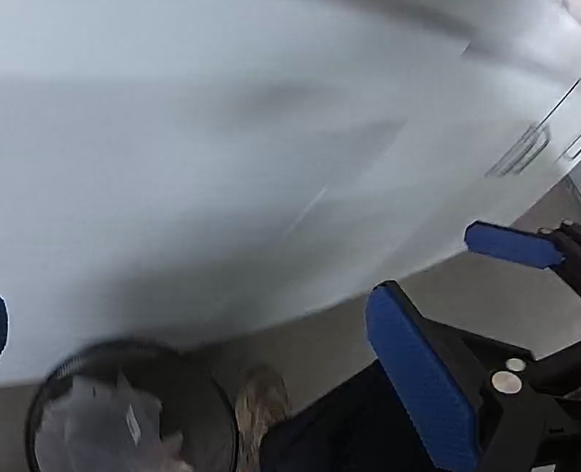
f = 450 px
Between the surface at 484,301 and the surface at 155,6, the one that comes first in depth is the surface at 155,6.
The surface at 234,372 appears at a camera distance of 83.1 centimeters.
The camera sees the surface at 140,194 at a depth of 22.4 centimeters.
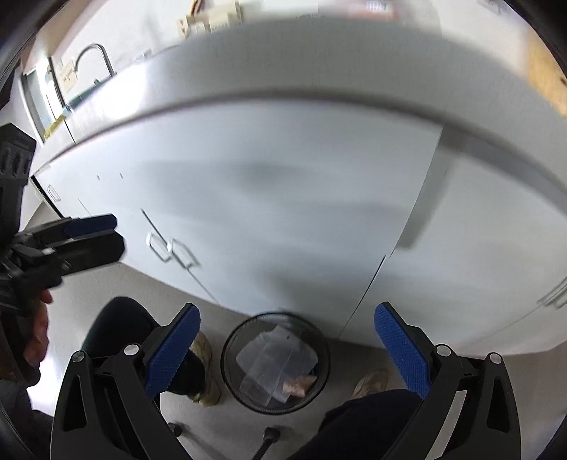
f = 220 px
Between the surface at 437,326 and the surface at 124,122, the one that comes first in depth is the surface at 124,122.
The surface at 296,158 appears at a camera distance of 13.4 centimeters.
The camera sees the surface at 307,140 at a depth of 11.9 centimeters.
